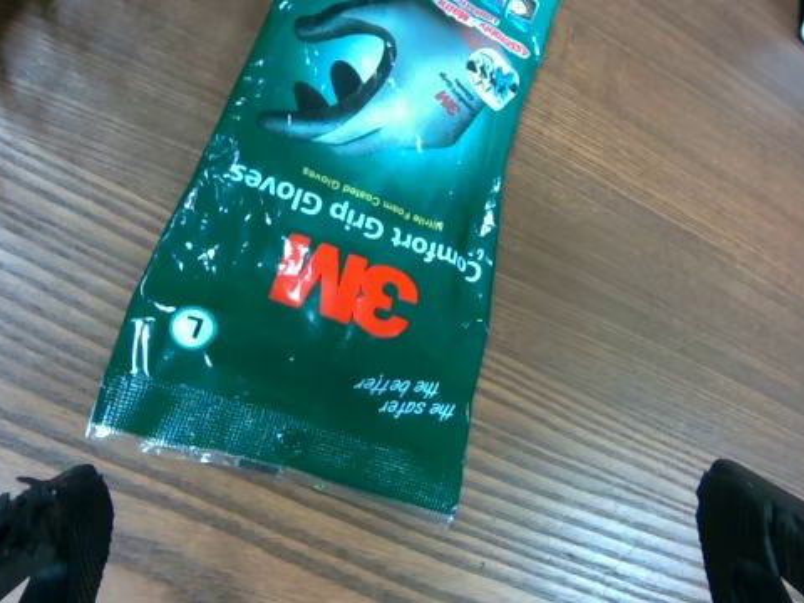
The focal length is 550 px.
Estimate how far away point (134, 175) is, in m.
0.21
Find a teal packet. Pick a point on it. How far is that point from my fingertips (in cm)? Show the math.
Where the fingertips would meet: at (410, 495), depth ≈ 9.5 cm
Teal packet: at (302, 344), depth ≈ 21.0 cm
Ahead = object depth - fingertip depth = 21.0 - 9.5 = 11.5 cm
Right of the fingertips ≈ -4.3 cm
Down from the fingertips ≈ -1.8 cm
Distance = sqrt(ahead^2 + right^2 + down^2) = sqrt(11.5^2 + (-4.3)^2 + (-1.8)^2) = 12.4 cm
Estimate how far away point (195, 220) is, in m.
0.21
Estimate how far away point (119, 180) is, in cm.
21.2
